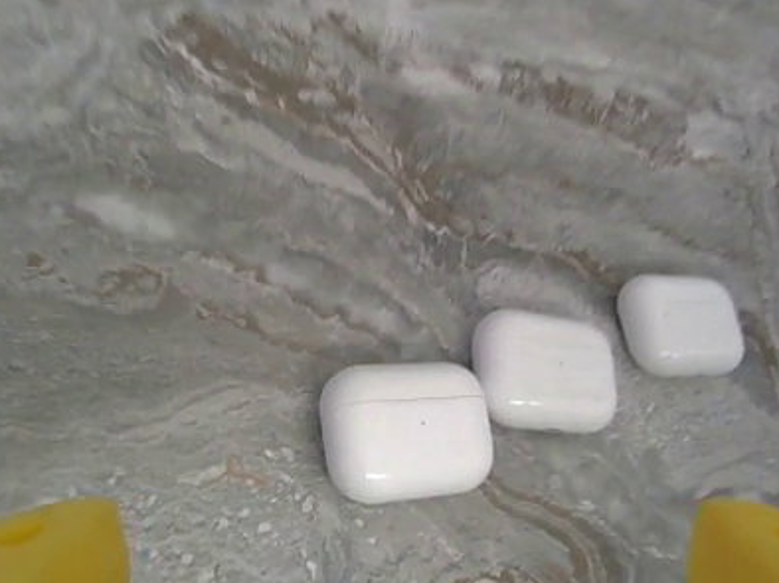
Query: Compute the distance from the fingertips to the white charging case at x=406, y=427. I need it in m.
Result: About 0.159 meters straight-line.
